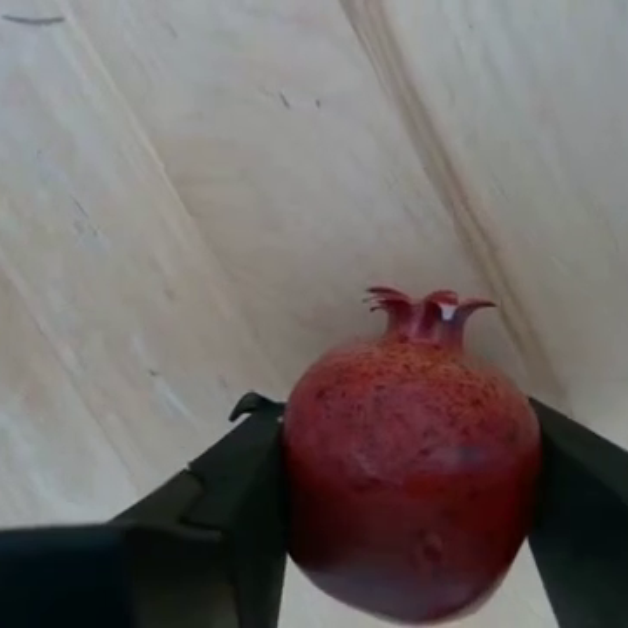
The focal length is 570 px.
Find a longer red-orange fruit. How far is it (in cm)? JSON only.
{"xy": [410, 424], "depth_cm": 7.9}
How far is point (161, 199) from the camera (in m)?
0.12
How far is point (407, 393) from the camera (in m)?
0.08
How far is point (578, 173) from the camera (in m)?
0.10
